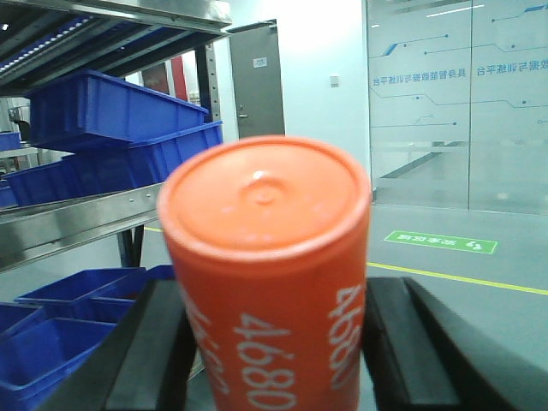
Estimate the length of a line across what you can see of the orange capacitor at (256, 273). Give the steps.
Real size ≈ 3.8 cm
Edge pixels: (175, 273), (365, 273)
Size in pixels = 365 - 175 = 190 px
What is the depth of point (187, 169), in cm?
9.5
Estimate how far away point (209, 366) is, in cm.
9.7
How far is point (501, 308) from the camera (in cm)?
279.8
